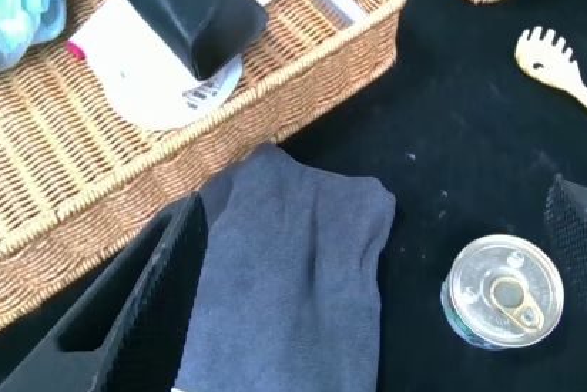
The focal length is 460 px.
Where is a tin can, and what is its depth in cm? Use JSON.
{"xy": [500, 297], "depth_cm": 26.6}
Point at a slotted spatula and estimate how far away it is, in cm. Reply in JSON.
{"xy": [544, 60], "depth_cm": 35.8}
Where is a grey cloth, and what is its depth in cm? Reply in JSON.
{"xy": [279, 362], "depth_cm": 26.7}
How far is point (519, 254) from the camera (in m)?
0.274
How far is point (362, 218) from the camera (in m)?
0.305
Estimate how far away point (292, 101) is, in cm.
31.7
